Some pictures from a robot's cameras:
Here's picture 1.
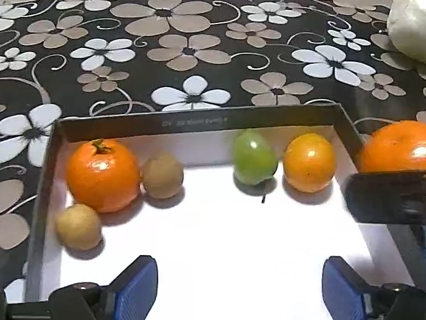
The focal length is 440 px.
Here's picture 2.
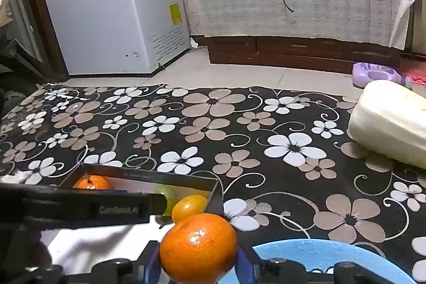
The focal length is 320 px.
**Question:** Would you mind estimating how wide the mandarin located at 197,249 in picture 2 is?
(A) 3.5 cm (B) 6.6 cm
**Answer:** A

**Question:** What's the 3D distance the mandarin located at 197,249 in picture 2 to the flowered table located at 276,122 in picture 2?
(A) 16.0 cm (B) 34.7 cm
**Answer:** B

